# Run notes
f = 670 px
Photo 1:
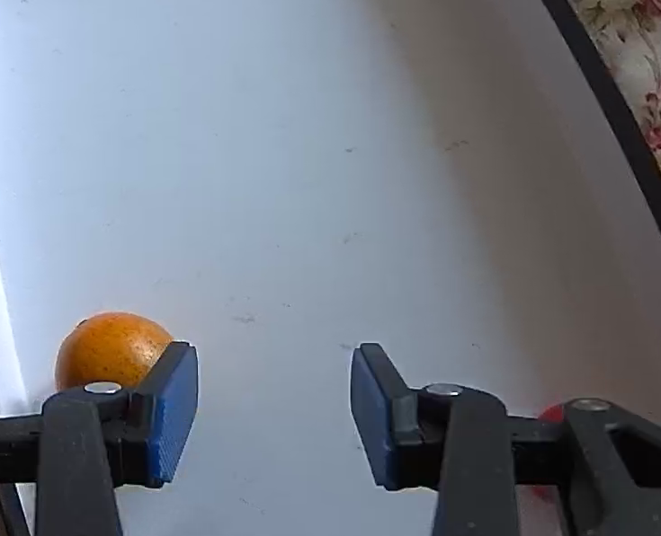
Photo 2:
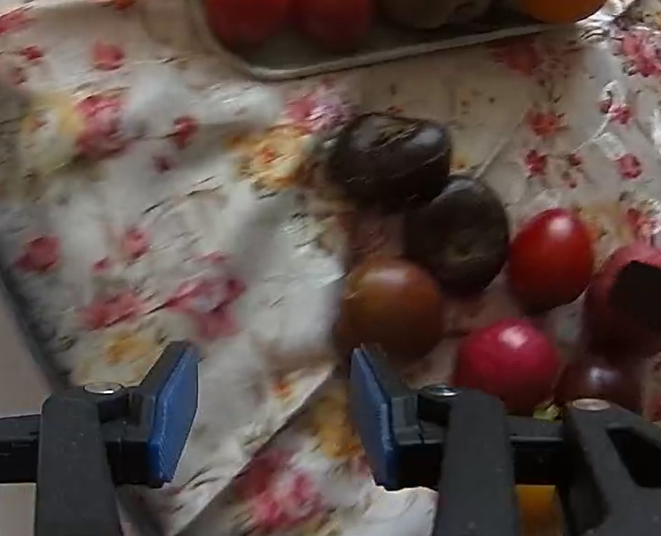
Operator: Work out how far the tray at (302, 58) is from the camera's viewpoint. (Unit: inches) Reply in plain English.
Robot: Roughly 9.5 inches.
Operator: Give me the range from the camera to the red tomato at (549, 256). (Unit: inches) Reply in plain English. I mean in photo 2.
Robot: Its depth is about 8.6 inches.
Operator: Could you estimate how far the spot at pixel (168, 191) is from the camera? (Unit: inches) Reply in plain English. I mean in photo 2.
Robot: Roughly 8.6 inches.
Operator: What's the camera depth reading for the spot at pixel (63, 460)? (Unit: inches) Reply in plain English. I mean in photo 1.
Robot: The camera is 3.1 inches from the spot at pixel (63, 460).
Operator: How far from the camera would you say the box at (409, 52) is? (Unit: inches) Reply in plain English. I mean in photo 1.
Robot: Roughly 9.2 inches.
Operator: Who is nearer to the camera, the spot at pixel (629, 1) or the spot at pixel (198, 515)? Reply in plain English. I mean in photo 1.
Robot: The spot at pixel (198, 515) sits closer.
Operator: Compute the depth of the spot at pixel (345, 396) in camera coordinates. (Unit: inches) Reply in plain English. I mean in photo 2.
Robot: Roughly 8.4 inches.
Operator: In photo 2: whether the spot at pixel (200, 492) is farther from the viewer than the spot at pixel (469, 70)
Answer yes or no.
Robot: No
